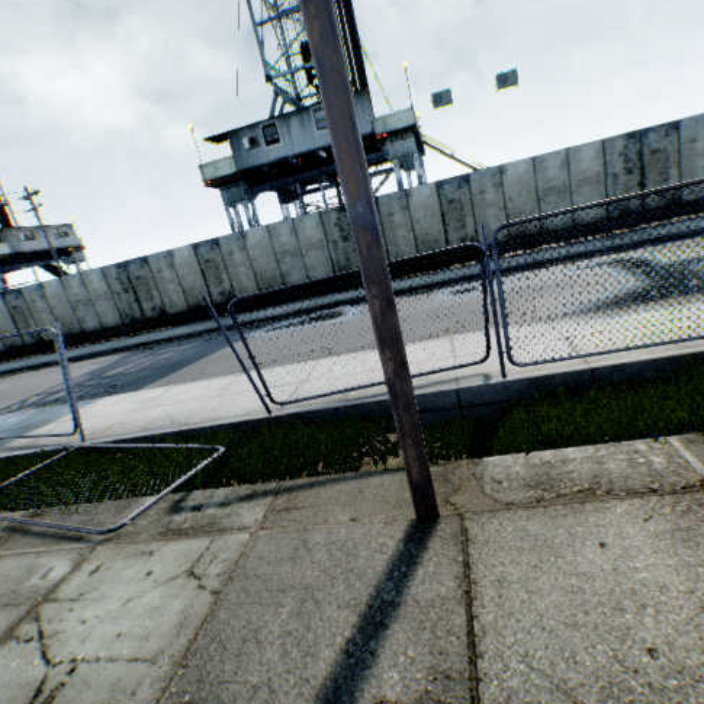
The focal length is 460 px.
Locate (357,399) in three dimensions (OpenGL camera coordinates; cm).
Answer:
(10, -78, -740)

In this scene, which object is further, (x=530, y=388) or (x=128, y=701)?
(x=530, y=388)

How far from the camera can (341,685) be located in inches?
109

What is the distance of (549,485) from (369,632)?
2119 millimetres

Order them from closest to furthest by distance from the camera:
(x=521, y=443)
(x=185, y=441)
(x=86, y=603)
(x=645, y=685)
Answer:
(x=645, y=685) < (x=86, y=603) < (x=521, y=443) < (x=185, y=441)

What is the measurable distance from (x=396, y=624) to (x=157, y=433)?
627 cm

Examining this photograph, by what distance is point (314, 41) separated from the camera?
3128 mm

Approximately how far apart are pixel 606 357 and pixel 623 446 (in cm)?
255

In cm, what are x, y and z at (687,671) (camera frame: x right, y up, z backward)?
(180, -171, -238)

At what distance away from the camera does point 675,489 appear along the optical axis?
12.2ft

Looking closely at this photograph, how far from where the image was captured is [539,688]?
97.4 inches

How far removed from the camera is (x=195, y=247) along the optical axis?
2134 centimetres

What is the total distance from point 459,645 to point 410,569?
77cm

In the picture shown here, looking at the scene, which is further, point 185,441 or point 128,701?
point 185,441

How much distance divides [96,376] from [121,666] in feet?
47.2

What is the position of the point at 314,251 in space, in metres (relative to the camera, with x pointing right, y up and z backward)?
(-1.62, 4.30, -20.41)

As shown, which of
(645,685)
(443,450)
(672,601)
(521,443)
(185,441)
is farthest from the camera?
(185,441)

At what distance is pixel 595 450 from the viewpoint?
452cm

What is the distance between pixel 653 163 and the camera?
1719cm

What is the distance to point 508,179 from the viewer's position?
18.2 meters

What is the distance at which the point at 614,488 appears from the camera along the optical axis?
392 centimetres

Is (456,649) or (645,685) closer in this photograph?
(645,685)

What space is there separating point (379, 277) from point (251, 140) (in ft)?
71.7
